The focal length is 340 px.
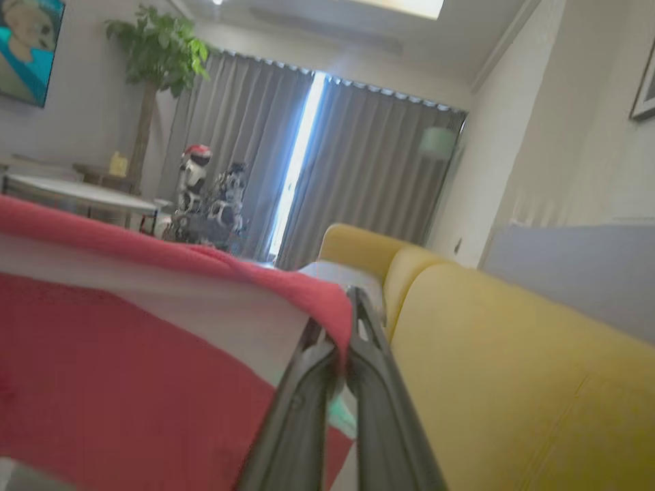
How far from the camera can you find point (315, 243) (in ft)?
12.171

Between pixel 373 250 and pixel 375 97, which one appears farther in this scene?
pixel 375 97

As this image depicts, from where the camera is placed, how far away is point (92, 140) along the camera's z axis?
9.353ft

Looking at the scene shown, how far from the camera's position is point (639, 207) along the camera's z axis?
1.048m

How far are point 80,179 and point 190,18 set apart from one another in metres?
2.214

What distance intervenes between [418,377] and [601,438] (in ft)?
1.582

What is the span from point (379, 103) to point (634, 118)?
8.756ft

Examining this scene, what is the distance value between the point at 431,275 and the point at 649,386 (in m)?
0.874

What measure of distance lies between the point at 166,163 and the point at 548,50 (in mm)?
3492

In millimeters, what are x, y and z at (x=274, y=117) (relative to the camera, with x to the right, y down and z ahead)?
(-560, -1358, 3717)

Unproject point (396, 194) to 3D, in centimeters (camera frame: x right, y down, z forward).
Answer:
(73.4, -53.5, 358.8)

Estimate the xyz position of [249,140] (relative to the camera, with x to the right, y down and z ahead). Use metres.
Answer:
(-0.839, -1.131, 3.752)

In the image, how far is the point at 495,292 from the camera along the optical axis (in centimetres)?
70.4

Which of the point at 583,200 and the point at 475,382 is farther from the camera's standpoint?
the point at 583,200

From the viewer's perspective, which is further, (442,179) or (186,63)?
(442,179)

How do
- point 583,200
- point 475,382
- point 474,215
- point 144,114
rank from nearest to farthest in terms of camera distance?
point 475,382
point 583,200
point 474,215
point 144,114

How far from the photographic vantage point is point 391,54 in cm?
346.0

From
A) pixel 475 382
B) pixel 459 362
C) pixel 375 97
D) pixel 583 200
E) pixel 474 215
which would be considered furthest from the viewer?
pixel 375 97

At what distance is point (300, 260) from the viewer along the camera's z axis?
3.729 m

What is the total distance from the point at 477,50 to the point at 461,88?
1.716ft

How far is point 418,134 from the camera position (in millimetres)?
3553

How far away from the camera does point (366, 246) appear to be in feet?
9.027

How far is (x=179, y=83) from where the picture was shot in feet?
10.001
